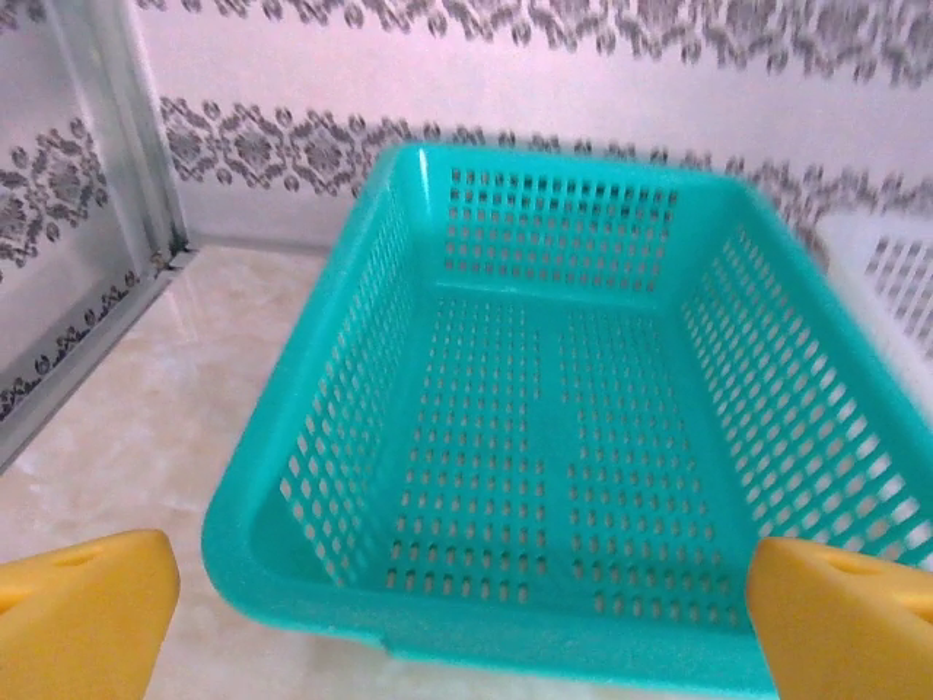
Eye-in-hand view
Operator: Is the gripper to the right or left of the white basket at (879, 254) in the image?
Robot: Left.
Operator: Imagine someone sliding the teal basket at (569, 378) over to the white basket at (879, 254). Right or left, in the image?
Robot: Right.
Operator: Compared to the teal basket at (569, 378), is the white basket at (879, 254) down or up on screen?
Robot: Up.
